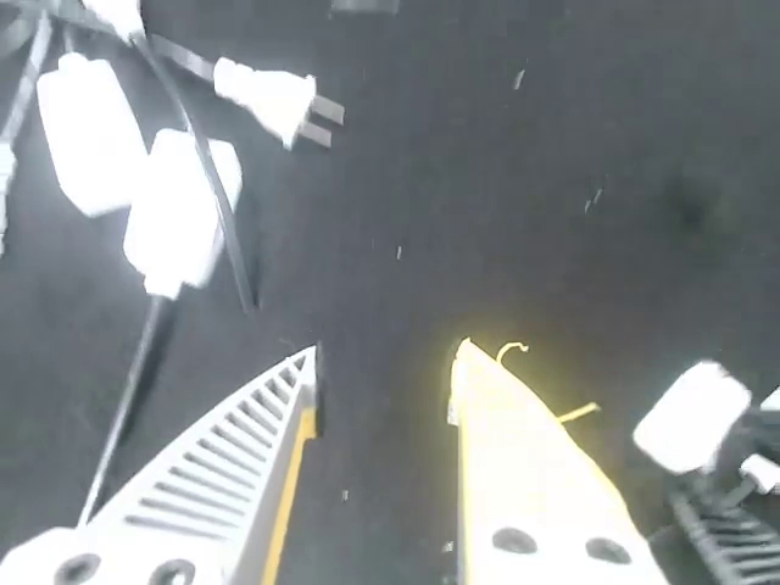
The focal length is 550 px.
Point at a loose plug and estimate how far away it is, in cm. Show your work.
Pixel: (267, 99)
Endpoints: (237, 63), (330, 137)
Size in pixels = √((330 − 237)² + (137 − 63)²) = 119 px
Actual size ≈ 5.0 cm
Depth = focal length × actual size / size in pixels = 550 × 5.0 / 119 = 23.1 cm
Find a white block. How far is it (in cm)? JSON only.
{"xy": [184, 215], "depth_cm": 19.3}
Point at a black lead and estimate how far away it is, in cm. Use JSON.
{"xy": [227, 232], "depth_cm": 19.5}
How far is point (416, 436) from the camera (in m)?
0.20
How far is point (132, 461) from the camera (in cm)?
19.0
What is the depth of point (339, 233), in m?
0.22
